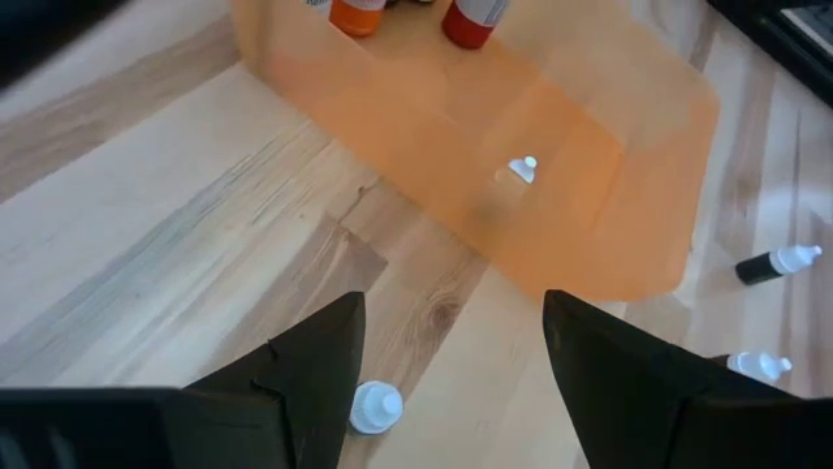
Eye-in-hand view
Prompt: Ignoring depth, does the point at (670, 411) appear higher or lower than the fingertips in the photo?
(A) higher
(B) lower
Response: (B) lower

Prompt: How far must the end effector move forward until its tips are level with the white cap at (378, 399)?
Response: 0.017 m

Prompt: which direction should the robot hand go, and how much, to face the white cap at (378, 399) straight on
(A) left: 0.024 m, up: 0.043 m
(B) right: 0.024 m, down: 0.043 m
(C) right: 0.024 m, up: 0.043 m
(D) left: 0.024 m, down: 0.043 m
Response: (D) left: 0.024 m, down: 0.043 m

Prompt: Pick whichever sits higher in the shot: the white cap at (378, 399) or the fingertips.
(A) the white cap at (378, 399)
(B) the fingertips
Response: (B) the fingertips

